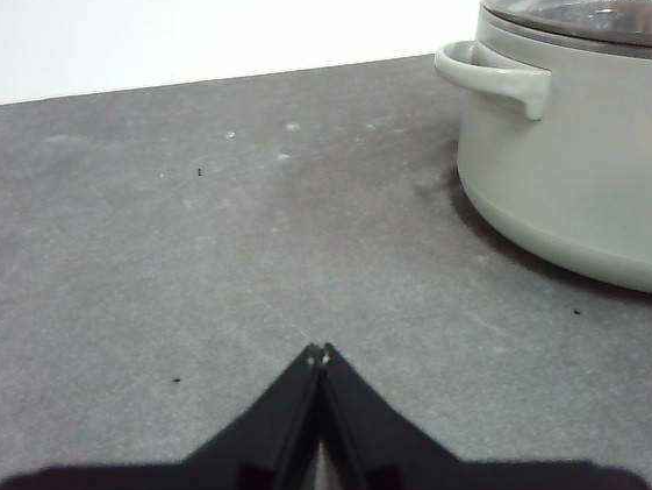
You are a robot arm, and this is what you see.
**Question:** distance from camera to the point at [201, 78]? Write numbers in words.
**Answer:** seventy centimetres

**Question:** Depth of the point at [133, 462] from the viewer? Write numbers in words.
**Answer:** twenty-three centimetres

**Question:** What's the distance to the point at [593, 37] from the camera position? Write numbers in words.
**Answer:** twenty-four centimetres

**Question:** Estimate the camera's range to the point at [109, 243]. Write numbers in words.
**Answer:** thirty-eight centimetres

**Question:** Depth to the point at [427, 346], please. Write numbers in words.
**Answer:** twenty-eight centimetres

